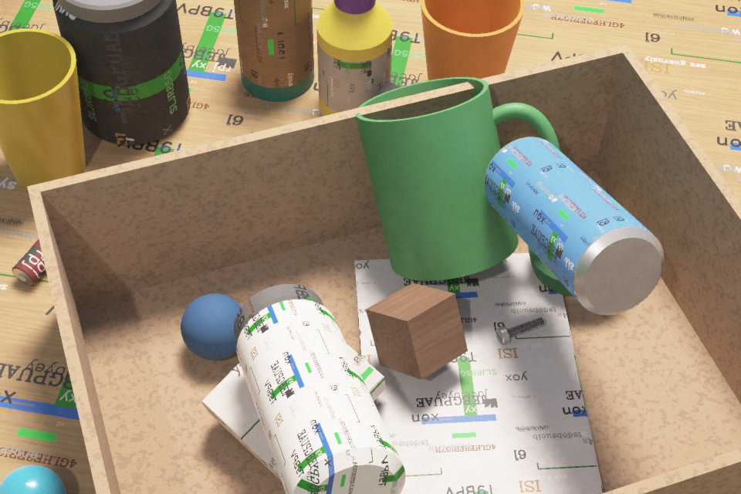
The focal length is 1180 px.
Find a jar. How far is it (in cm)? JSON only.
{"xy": [312, 397], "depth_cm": 60.2}
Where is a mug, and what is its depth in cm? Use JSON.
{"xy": [441, 181], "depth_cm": 71.8}
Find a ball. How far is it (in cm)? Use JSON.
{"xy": [211, 326], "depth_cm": 73.6}
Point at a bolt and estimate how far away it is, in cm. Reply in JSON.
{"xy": [517, 329], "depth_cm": 76.2}
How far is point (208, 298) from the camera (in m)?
0.748
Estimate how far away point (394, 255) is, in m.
0.761
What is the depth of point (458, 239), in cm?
73.3
